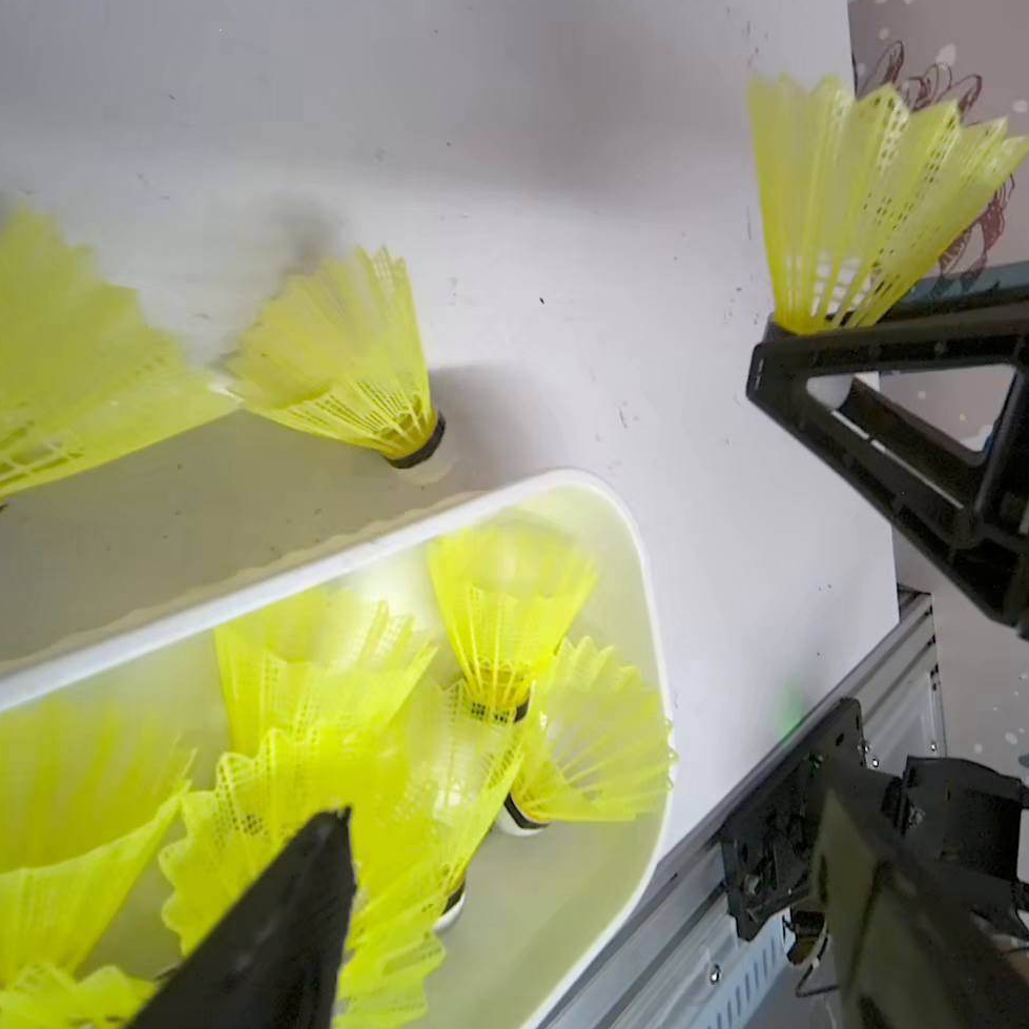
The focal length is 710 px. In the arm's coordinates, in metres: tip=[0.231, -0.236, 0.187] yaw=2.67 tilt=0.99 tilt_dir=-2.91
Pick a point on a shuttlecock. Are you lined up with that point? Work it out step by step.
Shuttlecock: at (876, 176)
Going straight down, the gripper lands at: (155, 664)
Offset right in the image ~ 0.081 m
Offset up in the image ~ 0.111 m
Image right, in the arm's axes = (cos(yaw), sin(yaw)) = (cos(2.67), sin(2.67)) = (-0.891, 0.454)
Image up, in the arm's axes = (-sin(yaw), cos(yaw)) = (-0.454, -0.891)
Move = offset right * image right + offset up * image up = 0.081 * (-0.891, 0.454) + 0.111 * (-0.454, -0.891) = (-0.123, -0.062) m
New position = tip + move = (0.231, -0.236) + (-0.123, -0.062) = (0.108, -0.298) m
Length of the move = sqrt((-0.123)**2 + (-0.062)**2) = 0.138 m
Lined up (within 0.02 m)? 0.138 >= 0.02, so no
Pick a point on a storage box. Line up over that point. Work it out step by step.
Storage box: at (589, 867)
Going straight down, the gripper lands at: (155, 664)
Offset right in the image ~ 0.141 m
Offset up in the image ~ -0.087 m
Image right, in the arm's axes = (cos(yaw), sin(yaw)) = (cos(2.67), sin(2.67)) = (-0.891, 0.454)
Image up, in the arm's axes = (-sin(yaw), cos(yaw)) = (-0.454, -0.891)
Move = offset right * image right + offset up * image up = 0.141 * (-0.891, 0.454) + (-0.087) * (-0.454, -0.891) = (-0.086, 0.142) m
New position = tip + move = (0.231, -0.236) + (-0.086, 0.142) = (0.145, -0.094) m
Length of the move = sqrt((-0.086)**2 + 0.142**2) = 0.166 m
Lined up before the move (within 0.02 m)? 0.166 >= 0.02, so no
